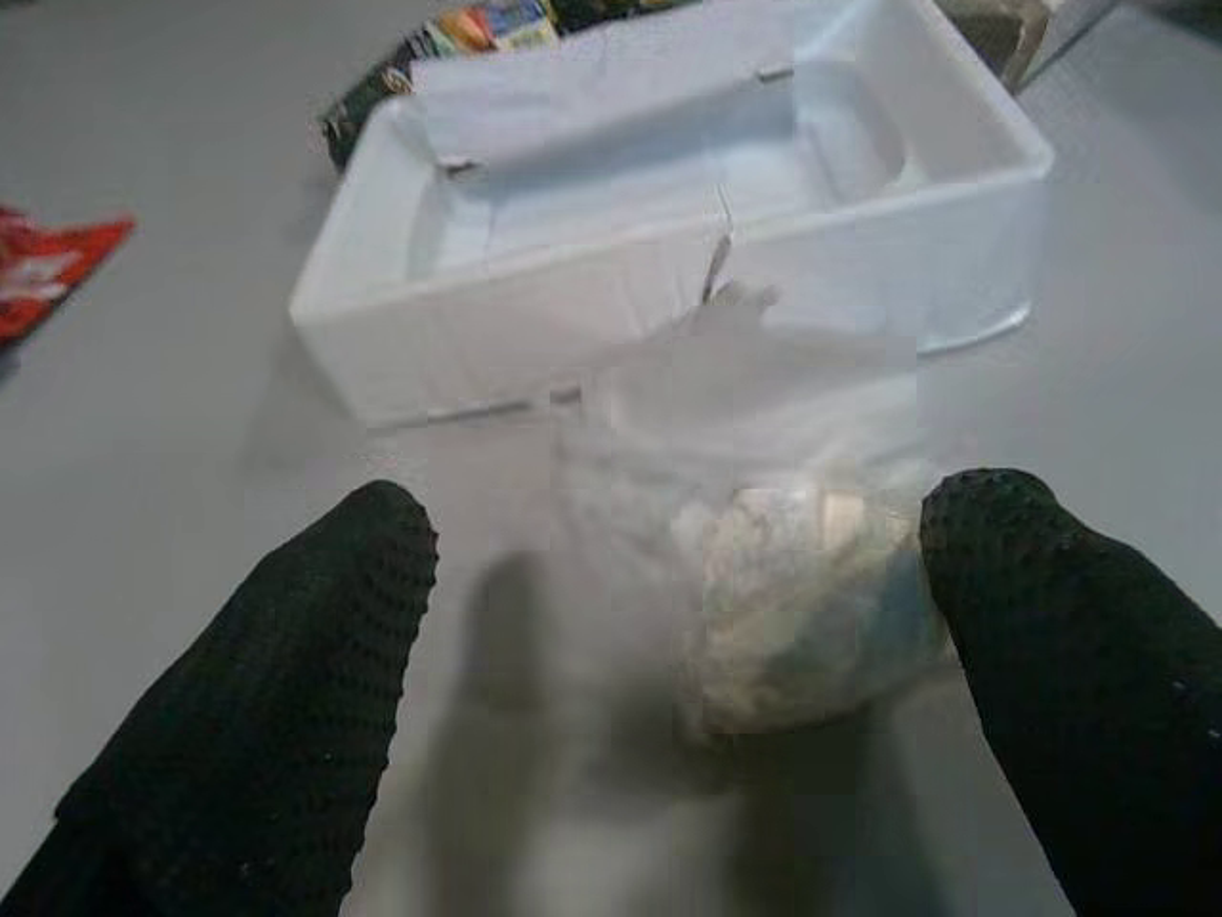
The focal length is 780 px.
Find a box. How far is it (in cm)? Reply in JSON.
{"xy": [569, 281], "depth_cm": 14.7}
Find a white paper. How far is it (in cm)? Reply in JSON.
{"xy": [493, 106], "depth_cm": 20.3}
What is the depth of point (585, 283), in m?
0.15
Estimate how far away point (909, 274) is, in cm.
14.1
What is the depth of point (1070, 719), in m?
0.07
